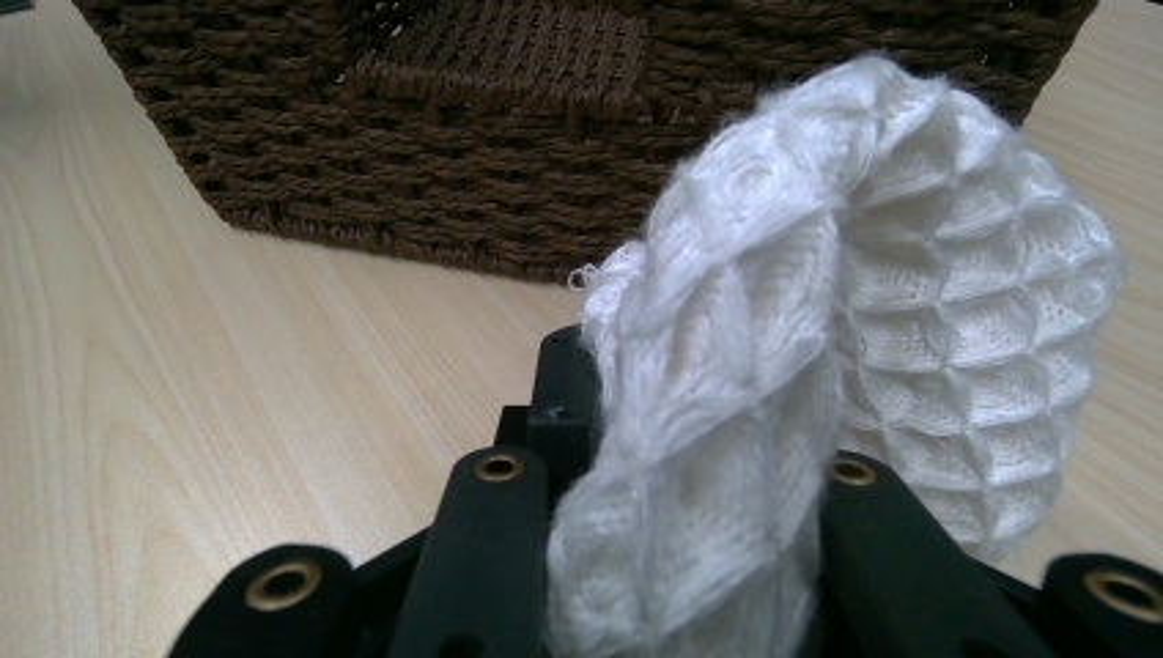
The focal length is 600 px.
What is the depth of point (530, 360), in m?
0.189
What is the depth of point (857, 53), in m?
0.141
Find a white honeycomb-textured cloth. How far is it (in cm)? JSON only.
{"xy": [879, 297], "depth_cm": 9.0}
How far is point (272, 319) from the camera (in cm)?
20.3
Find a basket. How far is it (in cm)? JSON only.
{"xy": [459, 132], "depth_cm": 17.3}
